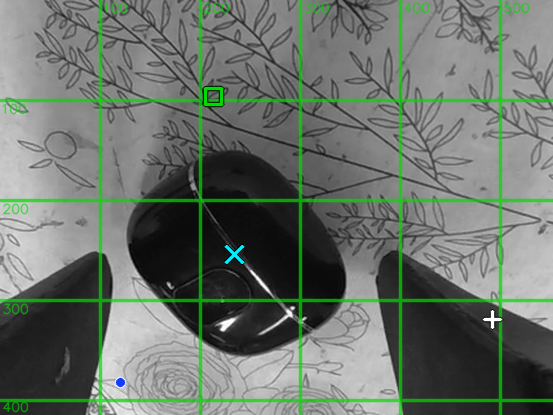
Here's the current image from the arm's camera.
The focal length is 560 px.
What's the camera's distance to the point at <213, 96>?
13 cm.
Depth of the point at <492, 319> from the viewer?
10 cm.
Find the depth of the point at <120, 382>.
18 cm.
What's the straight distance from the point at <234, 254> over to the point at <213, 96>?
4 cm.
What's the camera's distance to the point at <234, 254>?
13 cm.
